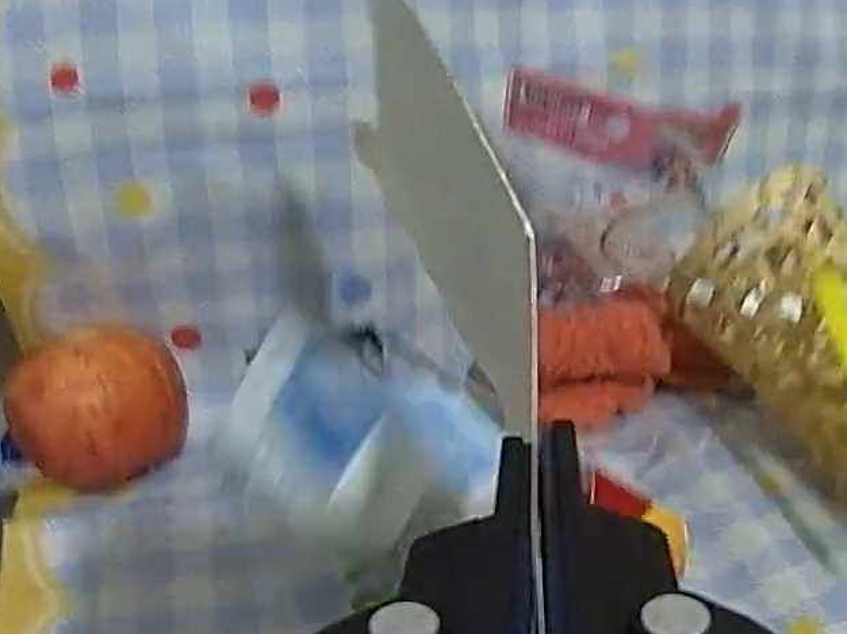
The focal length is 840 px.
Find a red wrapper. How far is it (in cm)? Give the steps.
Location: (616, 125)
Opposite edges: (504, 111), (724, 149)
Size in the image = sqrt((724 - 504)^2 + (149 - 111)^2) = 223 px
True size ≈ 8.9 cm
Distance = focal length * true size / size in the image = 840 * 8.9 / 223 = 33.5 cm
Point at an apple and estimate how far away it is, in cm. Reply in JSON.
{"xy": [94, 408], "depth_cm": 29.5}
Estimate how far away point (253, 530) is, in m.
0.30
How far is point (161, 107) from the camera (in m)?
0.30
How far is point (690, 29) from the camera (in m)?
0.41
